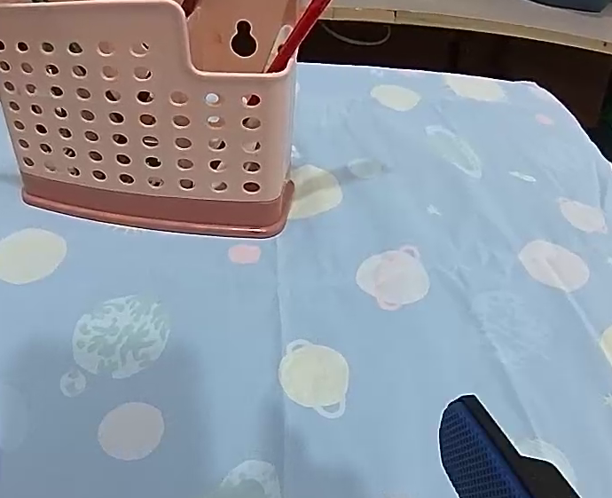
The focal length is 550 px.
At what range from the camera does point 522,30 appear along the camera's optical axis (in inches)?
23.64

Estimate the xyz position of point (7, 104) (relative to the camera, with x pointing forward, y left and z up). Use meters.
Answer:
(0.298, 0.183, 0.092)

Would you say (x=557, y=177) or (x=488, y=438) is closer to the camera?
(x=488, y=438)

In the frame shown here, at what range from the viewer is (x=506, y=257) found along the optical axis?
329mm

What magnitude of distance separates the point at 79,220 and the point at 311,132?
0.620 feet

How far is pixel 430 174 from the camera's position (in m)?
0.390

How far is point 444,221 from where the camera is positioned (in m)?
0.350

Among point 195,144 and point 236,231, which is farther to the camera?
point 236,231

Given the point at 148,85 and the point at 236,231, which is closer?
the point at 148,85

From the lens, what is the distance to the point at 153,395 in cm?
24.5

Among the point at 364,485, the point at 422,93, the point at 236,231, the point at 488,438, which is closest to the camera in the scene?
the point at 488,438

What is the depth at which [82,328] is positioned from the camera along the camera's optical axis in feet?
0.883

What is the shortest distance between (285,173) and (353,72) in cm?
22.7

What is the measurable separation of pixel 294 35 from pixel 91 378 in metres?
0.208

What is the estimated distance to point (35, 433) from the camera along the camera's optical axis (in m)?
0.223

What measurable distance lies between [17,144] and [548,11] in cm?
67.6

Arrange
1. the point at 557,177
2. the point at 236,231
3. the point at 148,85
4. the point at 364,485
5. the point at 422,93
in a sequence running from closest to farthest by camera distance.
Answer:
1. the point at 364,485
2. the point at 148,85
3. the point at 236,231
4. the point at 557,177
5. the point at 422,93

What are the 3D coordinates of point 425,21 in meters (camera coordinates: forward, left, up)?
(0.600, -0.147, 0.264)

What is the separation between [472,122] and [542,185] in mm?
92

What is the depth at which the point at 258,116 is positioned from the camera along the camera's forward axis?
0.286 metres

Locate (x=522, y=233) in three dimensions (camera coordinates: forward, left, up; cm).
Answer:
(34.6, -14.5, 1.0)

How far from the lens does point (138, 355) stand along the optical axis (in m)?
0.261

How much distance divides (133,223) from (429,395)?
0.667 feet
